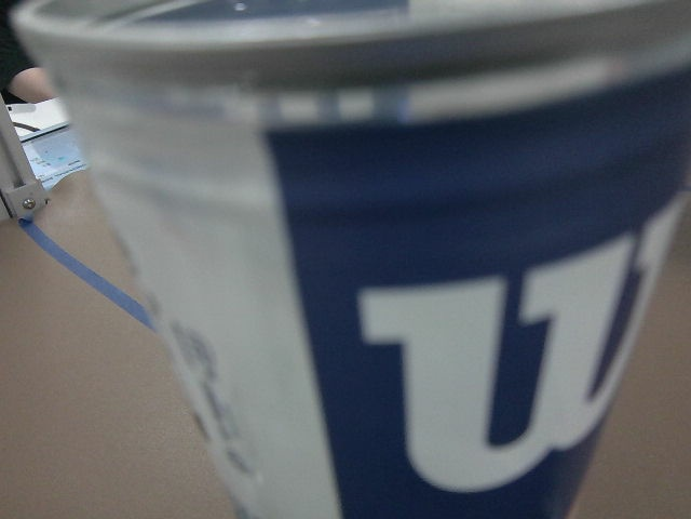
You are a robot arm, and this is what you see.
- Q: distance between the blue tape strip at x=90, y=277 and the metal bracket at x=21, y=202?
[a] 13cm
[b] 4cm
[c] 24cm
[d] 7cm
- [a]
